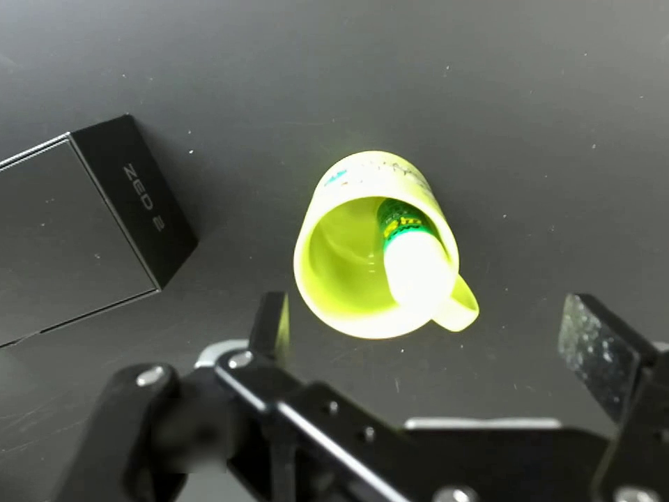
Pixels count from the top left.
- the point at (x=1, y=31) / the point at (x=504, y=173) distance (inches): 13.4
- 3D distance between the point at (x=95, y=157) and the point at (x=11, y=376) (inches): 10.3
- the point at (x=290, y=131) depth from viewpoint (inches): 13.5
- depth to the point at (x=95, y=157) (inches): 11.3
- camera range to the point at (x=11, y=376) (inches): 17.2
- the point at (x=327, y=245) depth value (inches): 14.0
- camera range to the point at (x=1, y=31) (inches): 12.9
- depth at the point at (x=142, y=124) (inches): 13.7
